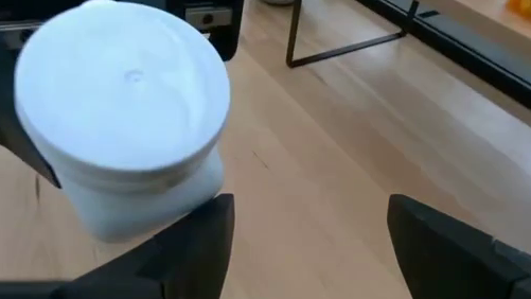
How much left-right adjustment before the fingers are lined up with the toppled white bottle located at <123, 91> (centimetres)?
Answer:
4.9 centimetres to the left
